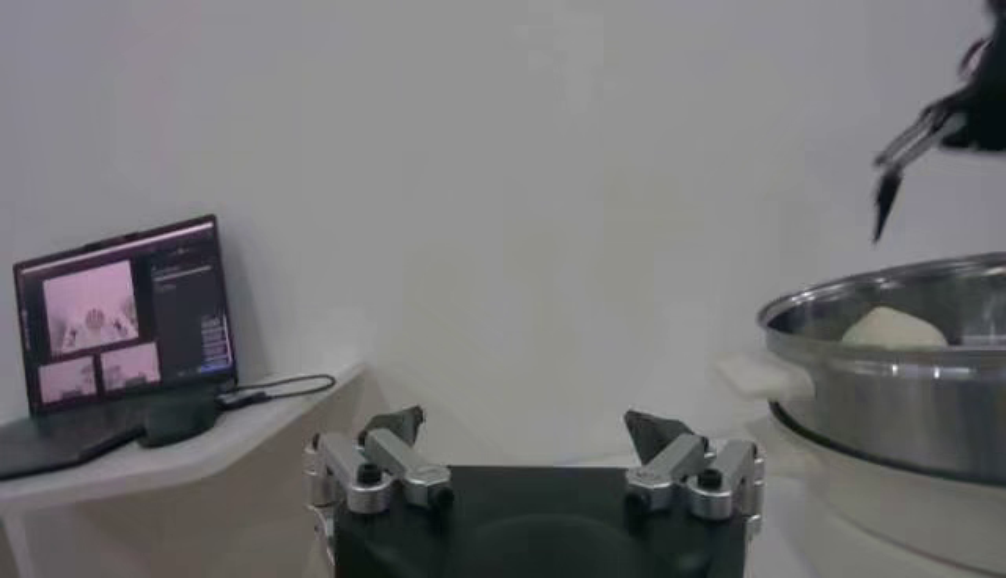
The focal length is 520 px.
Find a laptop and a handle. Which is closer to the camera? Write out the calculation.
Laptop: pixel (123, 318), depth ≈ 77.4 cm
Handle: pixel (763, 377), depth ≈ 36.7 cm
Comparison: 36.7 < 77.4
Answer: handle
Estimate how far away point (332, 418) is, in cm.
78.3
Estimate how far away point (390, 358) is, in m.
0.765
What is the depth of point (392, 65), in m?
0.727
